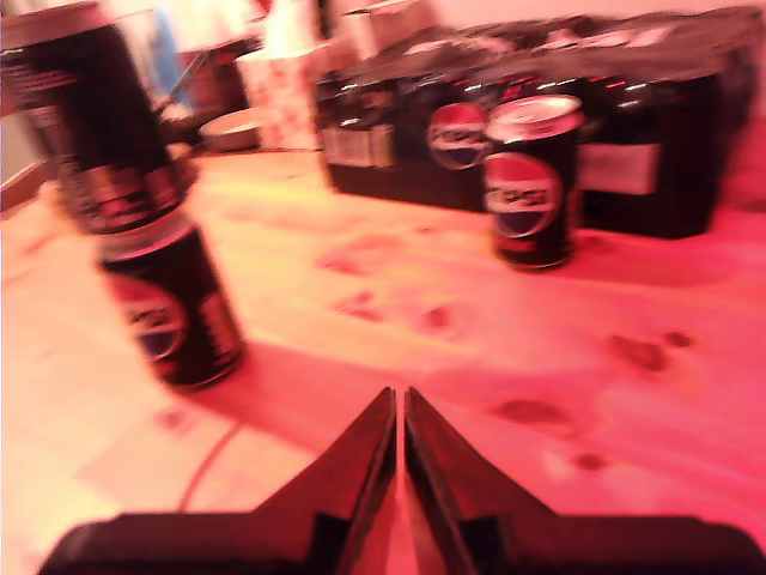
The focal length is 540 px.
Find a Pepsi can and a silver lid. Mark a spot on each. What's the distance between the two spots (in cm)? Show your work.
Pepsi can: pixel (530, 167), depth ≈ 36.7 cm
Silver lid: pixel (539, 116), depth ≈ 36.3 cm
Gap in the image plane ≈ 3.3 cm
Depth gap = 36.7 − 36.3 = 0.4 cm
Distance = √(gap in the image plane² + depth gap²) = √(3.3² + 0.4²) = 3.3 cm
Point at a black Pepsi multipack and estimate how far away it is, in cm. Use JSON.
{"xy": [663, 83], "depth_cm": 37.3}
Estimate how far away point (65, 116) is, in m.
0.26
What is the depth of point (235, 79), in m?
0.92
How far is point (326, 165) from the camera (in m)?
0.60
